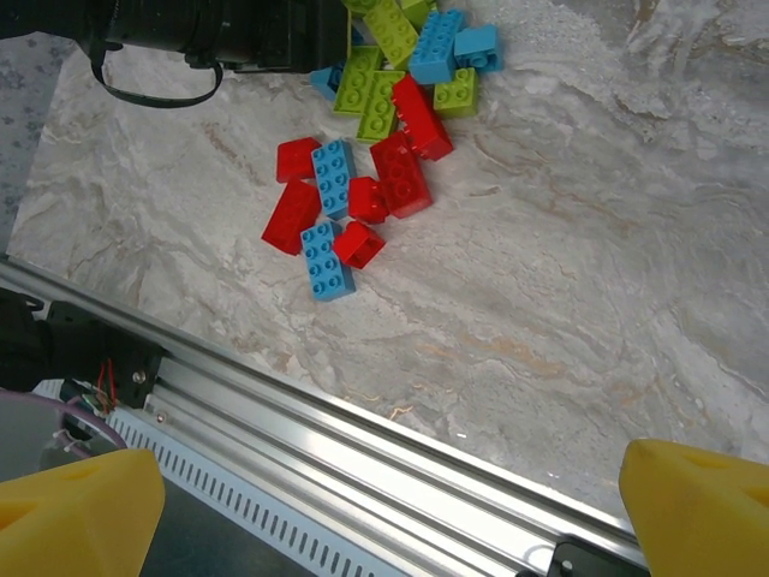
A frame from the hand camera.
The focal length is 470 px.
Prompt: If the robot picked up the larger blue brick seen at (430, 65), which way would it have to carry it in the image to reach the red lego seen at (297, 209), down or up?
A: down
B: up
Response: A

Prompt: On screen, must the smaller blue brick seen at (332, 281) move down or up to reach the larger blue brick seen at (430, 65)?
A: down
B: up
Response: B

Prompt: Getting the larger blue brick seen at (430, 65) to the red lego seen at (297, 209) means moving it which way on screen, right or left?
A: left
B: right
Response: A

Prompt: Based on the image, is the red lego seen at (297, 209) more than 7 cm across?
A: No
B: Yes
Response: A

